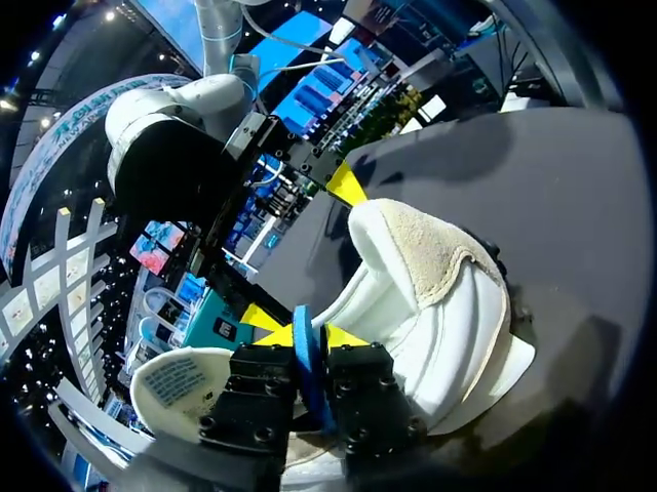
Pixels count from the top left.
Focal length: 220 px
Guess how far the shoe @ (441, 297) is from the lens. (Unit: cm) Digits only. 5.9
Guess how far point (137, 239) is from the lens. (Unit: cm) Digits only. 522.5
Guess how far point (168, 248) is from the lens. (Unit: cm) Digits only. 565.1
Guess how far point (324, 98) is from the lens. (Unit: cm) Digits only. 223.6
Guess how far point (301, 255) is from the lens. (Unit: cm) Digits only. 53.8
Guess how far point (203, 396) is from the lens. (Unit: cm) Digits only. 8.7
